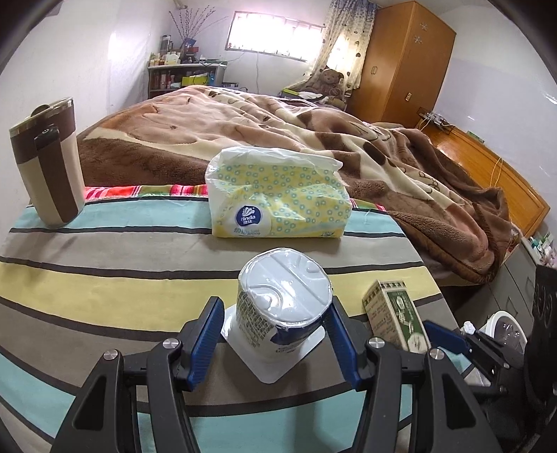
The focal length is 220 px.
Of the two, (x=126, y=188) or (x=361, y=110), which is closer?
(x=126, y=188)

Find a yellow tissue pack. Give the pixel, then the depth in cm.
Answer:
[277, 194], 20.3 cm

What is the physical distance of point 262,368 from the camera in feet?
0.39

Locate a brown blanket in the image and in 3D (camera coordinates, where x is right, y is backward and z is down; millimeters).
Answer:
(313, 127), at (122, -701, -350)

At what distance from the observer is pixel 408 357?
0.06 m

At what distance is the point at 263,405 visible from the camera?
0.323ft

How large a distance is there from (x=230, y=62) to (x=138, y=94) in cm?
104.2

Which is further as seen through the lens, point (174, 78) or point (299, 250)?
point (174, 78)

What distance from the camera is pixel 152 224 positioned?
188 mm

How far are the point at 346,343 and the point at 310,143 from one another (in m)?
0.63

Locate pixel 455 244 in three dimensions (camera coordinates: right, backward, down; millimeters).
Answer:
(457, -421, 35)

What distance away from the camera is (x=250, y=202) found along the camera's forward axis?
7.52 inches

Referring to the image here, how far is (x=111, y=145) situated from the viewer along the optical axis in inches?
12.57

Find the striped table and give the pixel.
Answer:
(101, 272)

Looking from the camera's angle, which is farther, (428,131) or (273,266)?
(428,131)

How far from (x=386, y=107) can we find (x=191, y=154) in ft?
6.11

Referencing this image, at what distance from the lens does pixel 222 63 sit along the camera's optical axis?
1.77 meters

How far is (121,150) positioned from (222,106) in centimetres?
59.1

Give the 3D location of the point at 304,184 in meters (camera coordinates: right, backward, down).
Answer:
(0.026, -0.211, -0.042)

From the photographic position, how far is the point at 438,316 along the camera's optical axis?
0.18 m

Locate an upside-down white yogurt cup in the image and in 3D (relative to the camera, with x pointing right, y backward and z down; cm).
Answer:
[283, 307], at (0.2, -9.3, 3.7)
